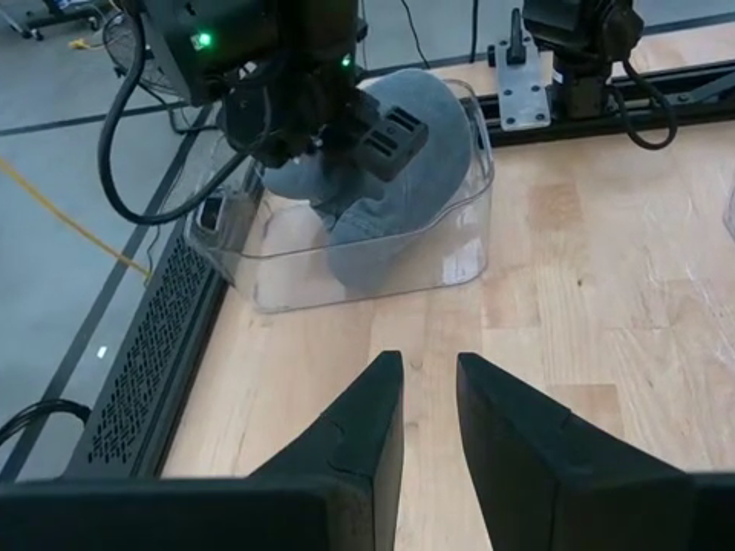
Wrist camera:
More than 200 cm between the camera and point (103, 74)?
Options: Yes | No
Yes
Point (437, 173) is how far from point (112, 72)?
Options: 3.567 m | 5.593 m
3.567 m
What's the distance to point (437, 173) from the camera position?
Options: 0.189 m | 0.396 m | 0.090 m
0.396 m
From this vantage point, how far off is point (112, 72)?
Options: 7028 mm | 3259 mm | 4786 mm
3259 mm
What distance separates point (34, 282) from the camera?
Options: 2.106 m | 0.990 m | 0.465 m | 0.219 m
2.106 m
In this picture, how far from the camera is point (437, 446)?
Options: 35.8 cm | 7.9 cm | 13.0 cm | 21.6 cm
35.8 cm
